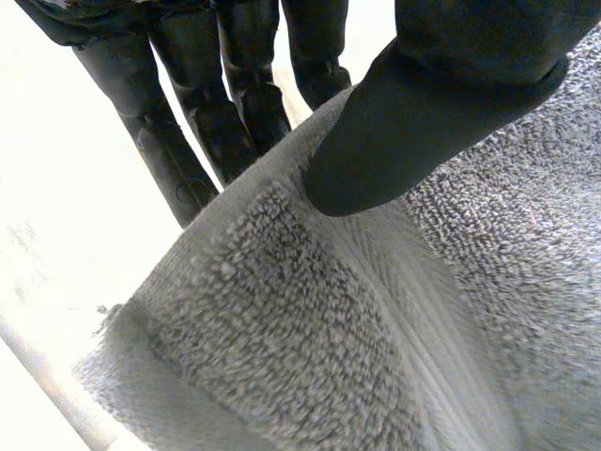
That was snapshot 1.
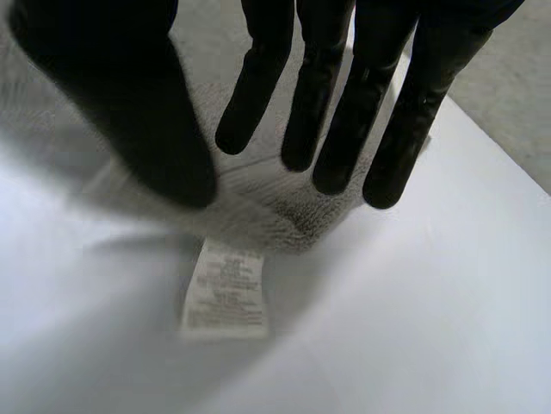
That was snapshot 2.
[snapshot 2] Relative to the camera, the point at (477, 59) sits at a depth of fifty-four centimetres.
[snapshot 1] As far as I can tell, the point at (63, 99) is fifty-seven centimetres from the camera.
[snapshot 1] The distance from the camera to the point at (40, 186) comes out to fifty-seven centimetres.
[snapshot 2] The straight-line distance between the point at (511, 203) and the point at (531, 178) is twelve centimetres.
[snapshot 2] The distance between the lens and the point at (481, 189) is forty-four centimetres.
